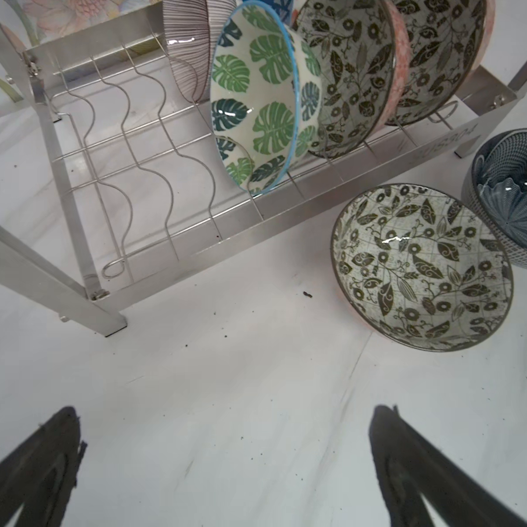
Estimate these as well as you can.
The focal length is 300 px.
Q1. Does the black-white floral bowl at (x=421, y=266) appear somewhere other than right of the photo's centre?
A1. no

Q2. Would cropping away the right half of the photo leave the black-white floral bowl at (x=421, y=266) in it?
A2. no

